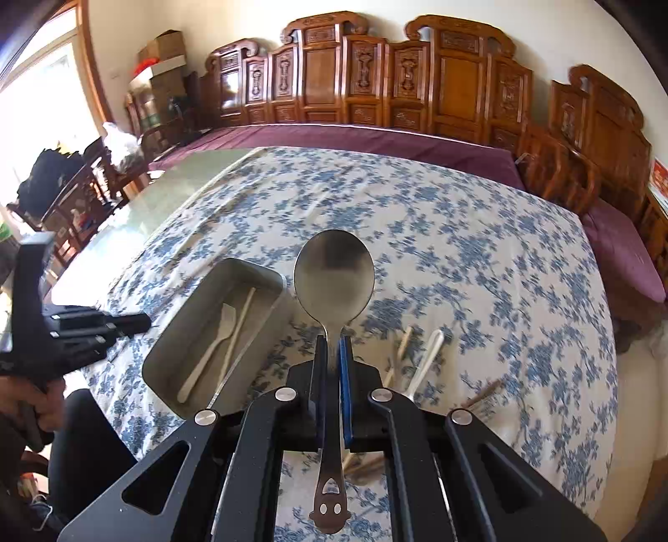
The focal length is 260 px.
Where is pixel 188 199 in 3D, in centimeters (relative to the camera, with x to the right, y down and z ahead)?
(-38.5, -22.0, 58.4)

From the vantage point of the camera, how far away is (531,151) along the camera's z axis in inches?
26.59

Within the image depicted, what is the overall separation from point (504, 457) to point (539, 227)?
555 millimetres

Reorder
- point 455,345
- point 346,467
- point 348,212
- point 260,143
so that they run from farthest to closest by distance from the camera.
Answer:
point 260,143 > point 348,212 > point 455,345 > point 346,467

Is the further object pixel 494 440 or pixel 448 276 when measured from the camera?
pixel 448 276

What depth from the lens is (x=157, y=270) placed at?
0.416 metres

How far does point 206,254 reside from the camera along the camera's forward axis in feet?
1.421

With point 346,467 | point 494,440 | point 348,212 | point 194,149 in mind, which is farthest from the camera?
point 194,149

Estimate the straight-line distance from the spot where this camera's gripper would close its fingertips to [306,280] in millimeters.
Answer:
40

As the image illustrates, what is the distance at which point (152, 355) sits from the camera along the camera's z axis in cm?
25.5

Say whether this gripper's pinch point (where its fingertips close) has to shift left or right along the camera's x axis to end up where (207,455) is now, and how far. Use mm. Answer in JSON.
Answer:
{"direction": "left", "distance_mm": 35}

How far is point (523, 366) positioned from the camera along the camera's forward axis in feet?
0.816

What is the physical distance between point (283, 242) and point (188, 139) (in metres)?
1.604

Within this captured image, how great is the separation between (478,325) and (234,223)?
464mm

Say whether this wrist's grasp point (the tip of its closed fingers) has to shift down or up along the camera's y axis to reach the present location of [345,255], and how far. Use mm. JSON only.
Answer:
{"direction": "up", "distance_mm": 50}

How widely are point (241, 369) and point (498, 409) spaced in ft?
0.960

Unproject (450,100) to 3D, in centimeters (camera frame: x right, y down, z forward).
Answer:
(53.7, -82.3, 86.4)

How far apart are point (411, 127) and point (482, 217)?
34.15 inches

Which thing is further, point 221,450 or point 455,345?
point 455,345

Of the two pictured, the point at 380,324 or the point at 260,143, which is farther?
the point at 260,143

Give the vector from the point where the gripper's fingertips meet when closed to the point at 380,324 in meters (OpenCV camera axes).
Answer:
(0.058, 0.017, 0.186)

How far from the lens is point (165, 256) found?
0.448 m

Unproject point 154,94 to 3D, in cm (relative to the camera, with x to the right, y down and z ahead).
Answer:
(-127.0, -133.7, 112.3)

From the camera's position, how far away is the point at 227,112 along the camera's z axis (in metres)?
1.404

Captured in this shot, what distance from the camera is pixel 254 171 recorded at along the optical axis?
0.621 m

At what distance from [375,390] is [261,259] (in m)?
0.359

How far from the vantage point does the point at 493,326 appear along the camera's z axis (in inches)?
11.46
